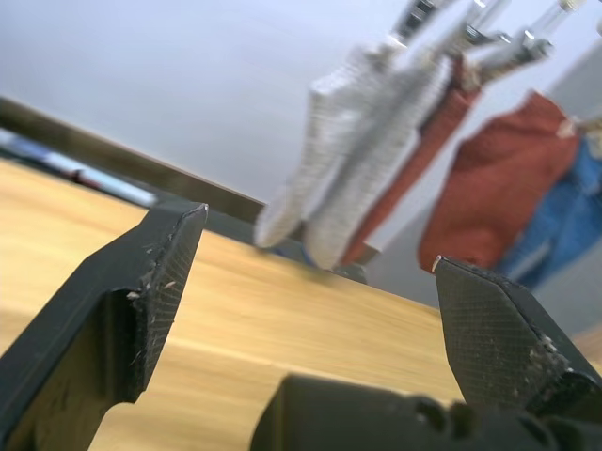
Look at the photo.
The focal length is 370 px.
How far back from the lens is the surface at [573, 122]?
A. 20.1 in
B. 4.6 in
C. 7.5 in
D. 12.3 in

D.

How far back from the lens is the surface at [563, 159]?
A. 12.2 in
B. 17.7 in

A.

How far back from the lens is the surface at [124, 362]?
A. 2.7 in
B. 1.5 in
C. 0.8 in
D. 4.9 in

A.

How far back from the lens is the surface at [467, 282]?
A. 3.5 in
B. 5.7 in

A.

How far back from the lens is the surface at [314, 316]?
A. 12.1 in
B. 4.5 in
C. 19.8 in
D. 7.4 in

A.

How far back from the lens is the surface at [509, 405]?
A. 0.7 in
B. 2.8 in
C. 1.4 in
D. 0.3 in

B.

